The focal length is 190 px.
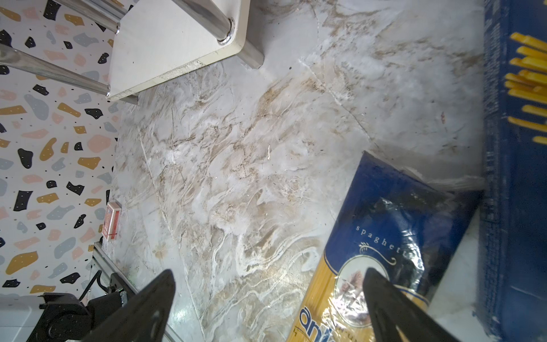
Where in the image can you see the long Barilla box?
(503,207)

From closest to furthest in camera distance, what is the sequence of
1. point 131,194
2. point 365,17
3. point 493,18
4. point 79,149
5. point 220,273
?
point 493,18
point 365,17
point 220,273
point 131,194
point 79,149

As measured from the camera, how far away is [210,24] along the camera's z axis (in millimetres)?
215

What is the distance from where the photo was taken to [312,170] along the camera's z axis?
0.221 metres

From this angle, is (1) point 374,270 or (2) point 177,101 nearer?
(1) point 374,270

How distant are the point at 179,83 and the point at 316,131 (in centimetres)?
34.7

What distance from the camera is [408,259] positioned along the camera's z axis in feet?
0.468

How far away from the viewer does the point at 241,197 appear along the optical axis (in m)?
0.281

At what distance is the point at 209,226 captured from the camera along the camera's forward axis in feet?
1.032

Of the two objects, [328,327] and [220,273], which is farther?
[220,273]

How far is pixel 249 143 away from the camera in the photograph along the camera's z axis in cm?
28.2

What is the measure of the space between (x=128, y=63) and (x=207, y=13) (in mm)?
349

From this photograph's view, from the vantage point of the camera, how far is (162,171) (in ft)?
1.397

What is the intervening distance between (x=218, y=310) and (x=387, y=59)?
0.367 m

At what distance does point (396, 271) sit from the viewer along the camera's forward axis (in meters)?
0.146

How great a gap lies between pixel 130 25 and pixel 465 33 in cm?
60.9

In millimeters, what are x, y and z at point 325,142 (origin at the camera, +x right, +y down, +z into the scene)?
(63, -28, 215)

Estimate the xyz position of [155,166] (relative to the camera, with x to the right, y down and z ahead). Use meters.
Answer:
(-0.265, -0.004, 0.447)
